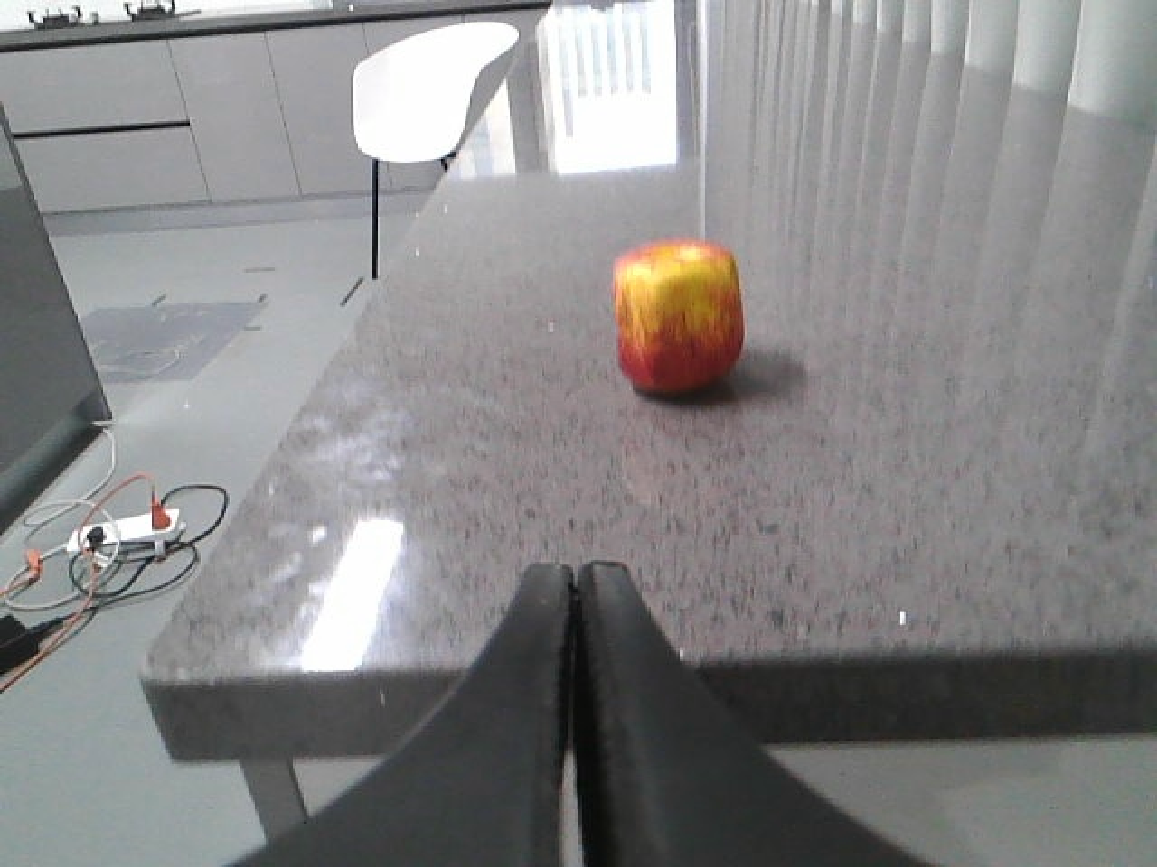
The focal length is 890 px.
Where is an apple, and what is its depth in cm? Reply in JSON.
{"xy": [677, 288], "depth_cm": 40.5}
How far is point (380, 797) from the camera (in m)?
0.069
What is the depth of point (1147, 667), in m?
0.275
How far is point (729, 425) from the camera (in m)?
0.409
